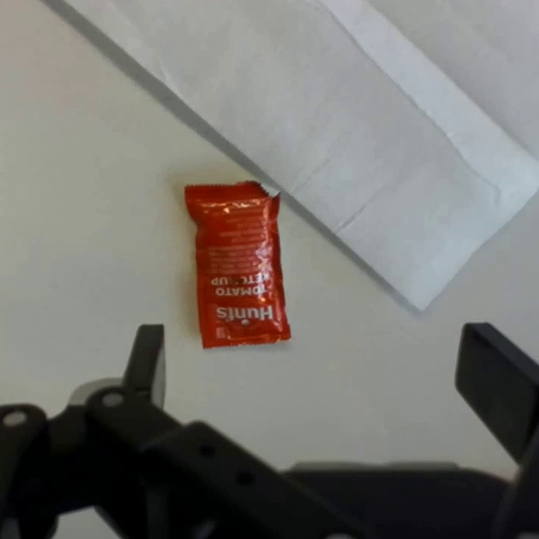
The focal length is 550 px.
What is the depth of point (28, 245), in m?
0.226
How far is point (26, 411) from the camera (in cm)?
10.9
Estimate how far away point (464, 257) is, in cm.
22.9
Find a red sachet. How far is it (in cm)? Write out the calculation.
Pixel: (242, 266)
Edge pixels: (230, 184), (243, 344)
Size in the image = sqrt((243 - 230)^2 + (344 - 184)^2) = 161 px
Physical size ≈ 6.7 cm
Distance from the camera = focal length * physical size / size in the image = 550 * 6.7 / 161 = 22.9 cm
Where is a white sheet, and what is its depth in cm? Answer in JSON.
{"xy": [366, 135], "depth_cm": 21.4}
